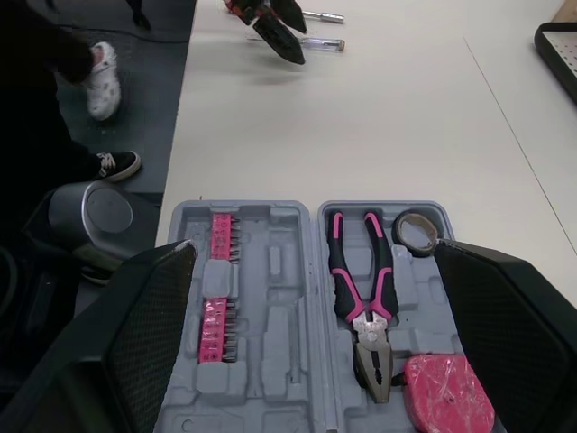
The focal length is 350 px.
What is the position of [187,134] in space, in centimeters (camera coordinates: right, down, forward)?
(-10.1, -8.4, 35.2)

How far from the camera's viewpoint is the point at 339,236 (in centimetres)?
27.6

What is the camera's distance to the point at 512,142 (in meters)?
0.376

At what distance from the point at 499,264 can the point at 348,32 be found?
455mm

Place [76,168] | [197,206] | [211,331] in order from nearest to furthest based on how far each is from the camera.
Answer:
[211,331] → [197,206] → [76,168]

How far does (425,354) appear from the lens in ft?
0.769

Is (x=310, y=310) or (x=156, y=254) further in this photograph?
(x=310, y=310)

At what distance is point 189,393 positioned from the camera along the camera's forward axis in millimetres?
221

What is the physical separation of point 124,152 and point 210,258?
1108 millimetres

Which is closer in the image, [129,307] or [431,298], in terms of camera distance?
[129,307]

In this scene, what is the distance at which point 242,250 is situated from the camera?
0.280 metres

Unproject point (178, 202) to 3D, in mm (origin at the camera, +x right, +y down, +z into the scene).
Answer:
(-97, -15, 311)

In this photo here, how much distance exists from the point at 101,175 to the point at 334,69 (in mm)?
1007

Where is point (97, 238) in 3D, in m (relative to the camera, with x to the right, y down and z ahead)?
(-0.195, 0.019, 0.360)

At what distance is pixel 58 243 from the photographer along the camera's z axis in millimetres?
361

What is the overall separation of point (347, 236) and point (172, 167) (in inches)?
6.86

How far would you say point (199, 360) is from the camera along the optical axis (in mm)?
228

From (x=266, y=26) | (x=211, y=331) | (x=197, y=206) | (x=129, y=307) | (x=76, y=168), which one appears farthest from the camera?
(x=76, y=168)

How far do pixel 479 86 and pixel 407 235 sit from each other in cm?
26.0

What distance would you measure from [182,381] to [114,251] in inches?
7.91

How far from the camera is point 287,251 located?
0.280 metres

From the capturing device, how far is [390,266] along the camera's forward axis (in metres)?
0.264

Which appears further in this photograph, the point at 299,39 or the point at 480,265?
the point at 299,39
